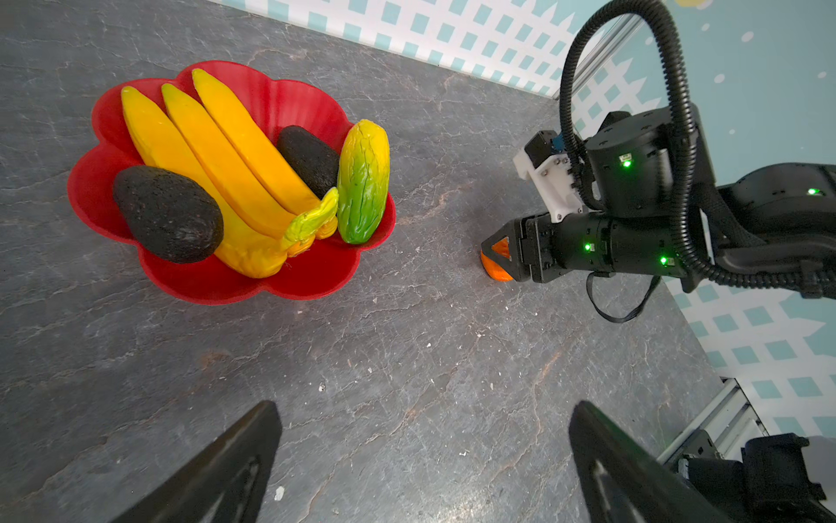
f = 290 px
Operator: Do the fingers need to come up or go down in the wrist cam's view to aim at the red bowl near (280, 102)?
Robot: up
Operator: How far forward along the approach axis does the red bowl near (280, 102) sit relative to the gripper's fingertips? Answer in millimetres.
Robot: 310 mm
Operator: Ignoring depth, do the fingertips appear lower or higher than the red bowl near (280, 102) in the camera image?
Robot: lower
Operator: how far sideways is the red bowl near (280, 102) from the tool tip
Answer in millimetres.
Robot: left 159 mm
